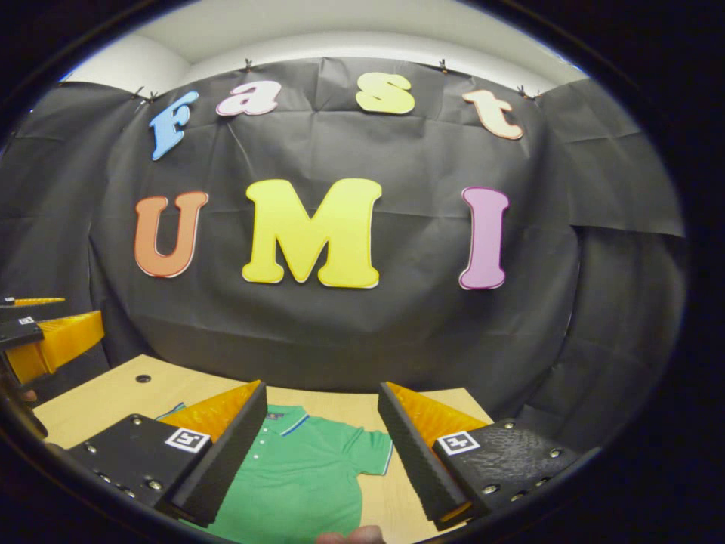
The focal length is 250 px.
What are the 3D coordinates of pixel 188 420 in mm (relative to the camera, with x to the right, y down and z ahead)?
(-76, 78, 68)

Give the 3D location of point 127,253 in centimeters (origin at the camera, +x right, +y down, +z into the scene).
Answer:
(-77.8, -8.3, 51.7)

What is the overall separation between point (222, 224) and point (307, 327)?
1.304ft

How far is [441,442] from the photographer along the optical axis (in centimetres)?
6.5

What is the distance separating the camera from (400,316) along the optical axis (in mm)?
597

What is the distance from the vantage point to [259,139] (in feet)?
1.89

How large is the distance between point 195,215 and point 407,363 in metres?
0.77

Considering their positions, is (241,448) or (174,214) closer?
(241,448)

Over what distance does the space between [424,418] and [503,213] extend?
68.0cm

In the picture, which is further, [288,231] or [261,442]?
[288,231]

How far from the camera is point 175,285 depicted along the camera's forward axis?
54.9 cm

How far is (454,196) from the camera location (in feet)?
1.99

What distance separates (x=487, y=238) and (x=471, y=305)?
0.21m

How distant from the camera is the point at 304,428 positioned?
0.41 m

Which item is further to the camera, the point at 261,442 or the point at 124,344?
the point at 124,344

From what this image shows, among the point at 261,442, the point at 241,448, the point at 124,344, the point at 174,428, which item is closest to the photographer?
the point at 174,428

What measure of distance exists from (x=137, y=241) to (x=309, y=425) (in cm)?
81.0

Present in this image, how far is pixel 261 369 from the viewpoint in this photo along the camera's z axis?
0.59m

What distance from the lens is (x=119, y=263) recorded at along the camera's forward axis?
0.51m

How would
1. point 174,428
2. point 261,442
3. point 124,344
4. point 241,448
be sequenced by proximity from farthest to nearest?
point 124,344
point 261,442
point 241,448
point 174,428

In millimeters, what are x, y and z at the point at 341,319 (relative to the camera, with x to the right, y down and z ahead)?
(-50, 136, 590)

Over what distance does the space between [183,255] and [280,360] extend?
443mm

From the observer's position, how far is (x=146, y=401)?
33.0 cm
